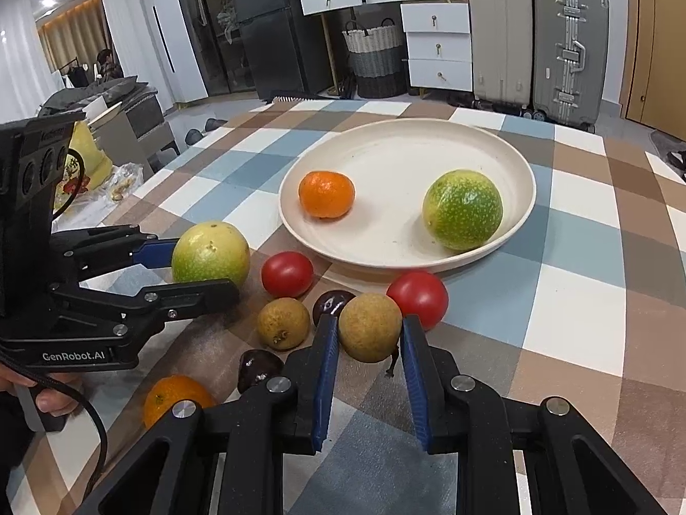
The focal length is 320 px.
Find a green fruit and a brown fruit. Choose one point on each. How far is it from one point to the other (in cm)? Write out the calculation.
Green fruit: at (463, 204), depth ≈ 18.2 cm
Brown fruit: at (372, 318), depth ≈ 11.2 cm
Gap in the image plane ≈ 7.5 cm
Depth gap = 18.2 - 11.2 = 7.0 cm
Distance = √(gap in the image plane² + depth gap²) = √(7.5² + 7.0²) = 10.3 cm
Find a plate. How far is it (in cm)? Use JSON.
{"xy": [392, 162], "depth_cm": 30.4}
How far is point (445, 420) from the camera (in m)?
0.066
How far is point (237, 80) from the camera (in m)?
2.349
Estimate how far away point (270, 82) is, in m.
2.057
